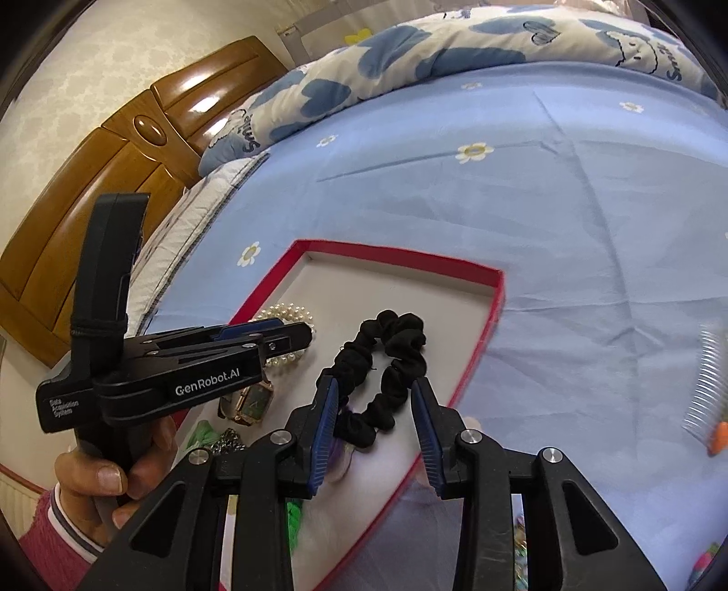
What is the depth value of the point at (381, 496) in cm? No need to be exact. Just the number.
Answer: 13
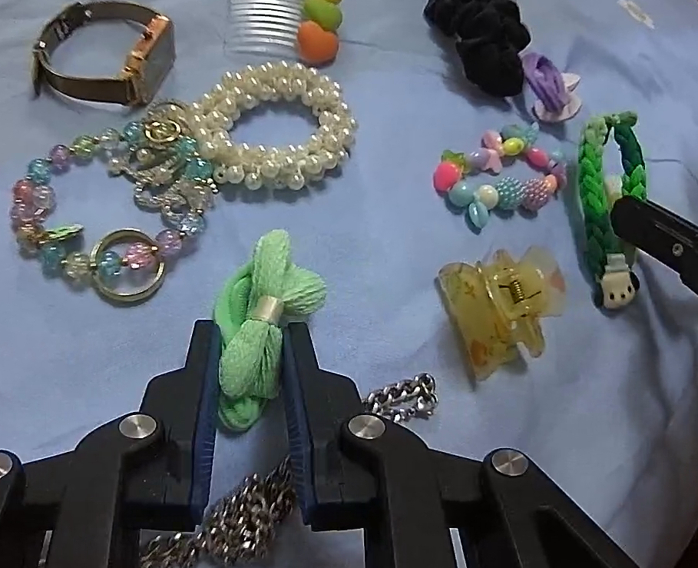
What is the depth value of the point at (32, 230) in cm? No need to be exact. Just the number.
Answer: 12
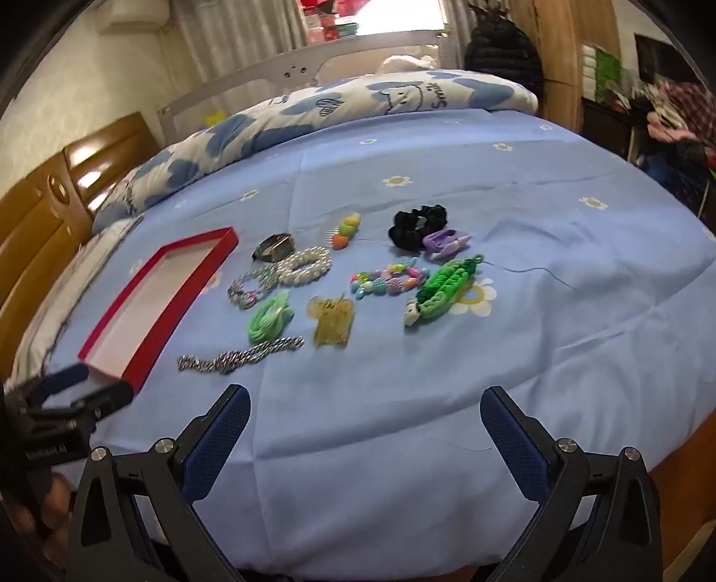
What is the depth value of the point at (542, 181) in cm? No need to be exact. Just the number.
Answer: 36
